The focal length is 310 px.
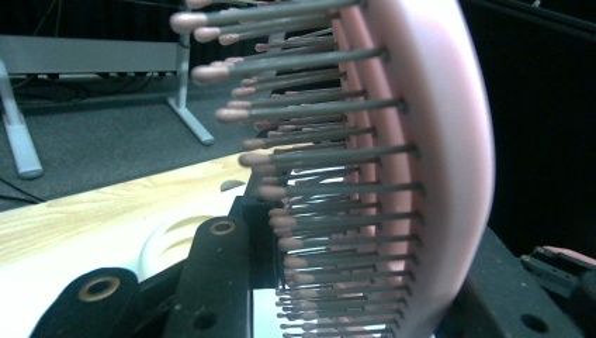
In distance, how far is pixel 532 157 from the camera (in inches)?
34.95

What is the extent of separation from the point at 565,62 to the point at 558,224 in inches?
17.56

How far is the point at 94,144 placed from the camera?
4.633 ft

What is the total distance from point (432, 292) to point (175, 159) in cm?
155.0

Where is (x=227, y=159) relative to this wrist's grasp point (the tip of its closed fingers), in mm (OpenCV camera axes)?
(-139, -25, 445)

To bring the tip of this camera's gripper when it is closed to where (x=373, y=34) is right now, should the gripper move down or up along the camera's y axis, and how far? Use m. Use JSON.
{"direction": "up", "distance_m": 0.028}

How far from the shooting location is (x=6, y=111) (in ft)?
4.240

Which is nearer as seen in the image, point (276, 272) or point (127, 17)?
point (276, 272)

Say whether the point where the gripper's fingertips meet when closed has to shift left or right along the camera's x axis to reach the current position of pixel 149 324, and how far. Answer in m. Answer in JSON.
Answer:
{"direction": "left", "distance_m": 0.038}

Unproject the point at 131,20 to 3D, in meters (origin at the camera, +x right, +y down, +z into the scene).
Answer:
(-0.912, -0.813, 1.656)

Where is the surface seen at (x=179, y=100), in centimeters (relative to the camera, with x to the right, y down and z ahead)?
(-70.5, -40.6, 180.6)

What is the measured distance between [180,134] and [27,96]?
77.6 cm

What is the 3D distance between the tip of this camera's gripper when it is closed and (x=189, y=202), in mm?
363

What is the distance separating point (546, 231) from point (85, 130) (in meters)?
1.897

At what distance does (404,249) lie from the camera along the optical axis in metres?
0.061

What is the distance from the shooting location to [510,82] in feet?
2.906

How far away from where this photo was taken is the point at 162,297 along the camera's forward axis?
6.3 cm

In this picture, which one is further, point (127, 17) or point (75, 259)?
point (127, 17)

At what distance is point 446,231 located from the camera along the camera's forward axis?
53 mm

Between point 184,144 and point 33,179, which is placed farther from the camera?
point 184,144

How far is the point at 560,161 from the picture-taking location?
2.753ft

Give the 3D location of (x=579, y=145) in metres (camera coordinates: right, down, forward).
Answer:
(0.747, -0.062, 0.803)

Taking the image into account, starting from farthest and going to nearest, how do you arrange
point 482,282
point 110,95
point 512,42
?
point 110,95
point 512,42
point 482,282

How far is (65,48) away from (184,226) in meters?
1.512

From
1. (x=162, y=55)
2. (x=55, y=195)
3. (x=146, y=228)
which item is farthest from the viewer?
(x=162, y=55)

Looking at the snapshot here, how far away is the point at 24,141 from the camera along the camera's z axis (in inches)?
49.51

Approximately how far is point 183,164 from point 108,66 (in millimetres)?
604
